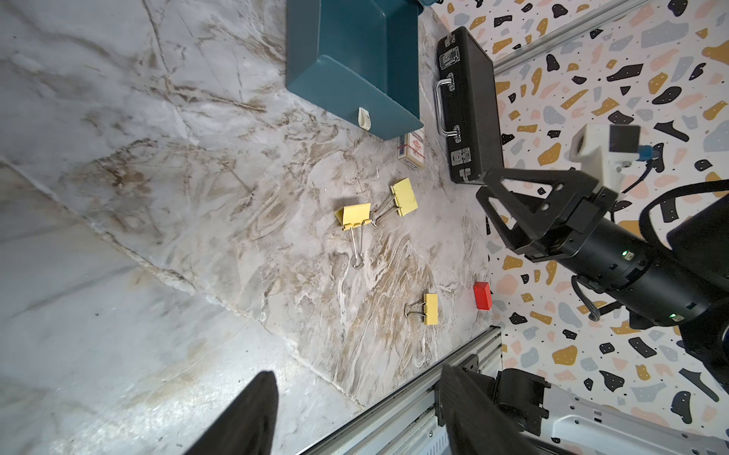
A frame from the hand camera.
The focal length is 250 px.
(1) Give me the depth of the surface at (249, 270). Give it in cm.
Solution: 23.8 centimeters.
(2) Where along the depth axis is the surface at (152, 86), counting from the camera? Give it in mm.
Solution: 194 millimeters.
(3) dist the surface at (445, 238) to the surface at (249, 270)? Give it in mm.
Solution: 415 millimeters.
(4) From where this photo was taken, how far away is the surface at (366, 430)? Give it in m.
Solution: 0.335 meters.
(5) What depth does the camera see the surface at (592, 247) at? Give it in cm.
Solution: 23.7 centimeters.
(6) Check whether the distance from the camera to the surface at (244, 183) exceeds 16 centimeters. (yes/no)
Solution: Yes.
